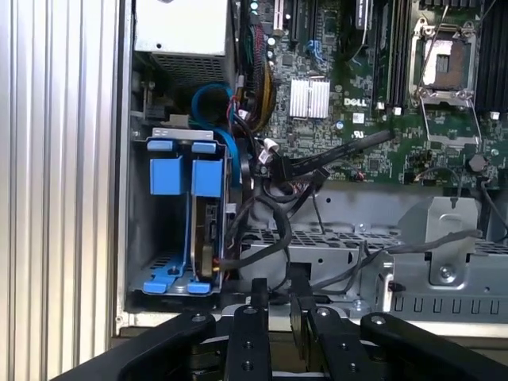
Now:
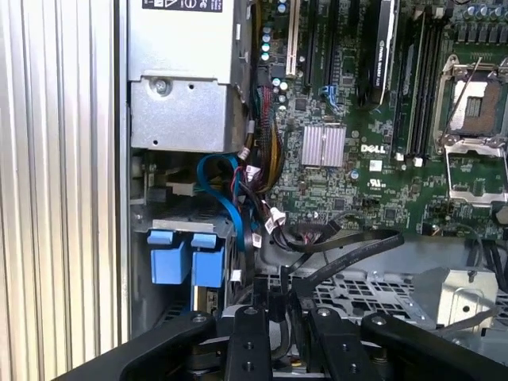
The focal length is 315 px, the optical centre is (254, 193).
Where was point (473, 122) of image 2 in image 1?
[443, 77]
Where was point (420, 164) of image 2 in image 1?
[399, 113]
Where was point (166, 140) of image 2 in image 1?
[169, 44]
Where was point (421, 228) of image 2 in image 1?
[403, 177]
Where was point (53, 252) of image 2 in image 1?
[33, 215]
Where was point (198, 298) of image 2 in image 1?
[197, 212]
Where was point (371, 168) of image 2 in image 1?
[354, 121]
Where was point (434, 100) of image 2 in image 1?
[408, 57]
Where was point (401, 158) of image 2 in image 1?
[382, 107]
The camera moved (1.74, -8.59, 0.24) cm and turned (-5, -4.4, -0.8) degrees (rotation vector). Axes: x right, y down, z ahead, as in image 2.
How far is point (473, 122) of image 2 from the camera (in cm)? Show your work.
In image 1: (443, 77)
Lens distortion: small
With the camera's turn undone = (443, 77) rotated by (5, 4.4, 0.8) degrees = (488, 41)
Disparity in y = 41 - 122 = -81 px
Pixels from centre = 41 - 193 = -152 px
Depth = (focal length * move down - pixels from centre * move ahead) / disparity = (315 * (-8.59) - (-152) * 0.24) / (-81) = (-2705.85 - (-36.48)) / (-81) = -2669.37 / (-81) = 33.0 cm
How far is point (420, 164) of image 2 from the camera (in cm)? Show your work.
In image 1: (399, 113)
Lens distortion: small
With the camera's turn undone = (399, 113) rotated by (5, 4.4, 0.8) degrees = (435, 81)
Disparity in y = 81 - 164 = -83 px
Pixels from centre = 81 - 193 = -112 px
Depth = (focal length * move down - pixels from centre * move ahead) / disparity = (315 * (-8.59) - (-112) * 0.24) / (-83) = (-2705.85 - (-26.88)) / (-83) = -2678.97 / (-83) = 32.3 cm
